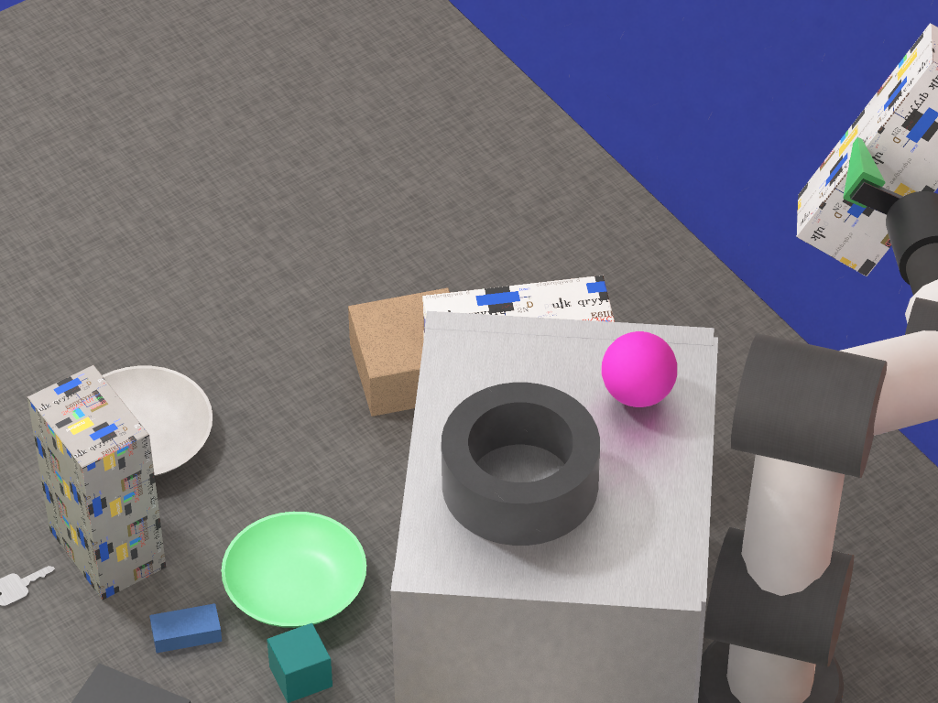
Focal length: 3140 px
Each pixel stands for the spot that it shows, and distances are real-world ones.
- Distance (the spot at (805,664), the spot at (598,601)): 1ft
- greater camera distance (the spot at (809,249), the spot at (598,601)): The spot at (809,249)
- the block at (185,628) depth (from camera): 8ft
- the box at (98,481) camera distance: 8ft
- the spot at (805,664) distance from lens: 8ft
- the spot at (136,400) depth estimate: 9ft
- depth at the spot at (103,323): 9ft
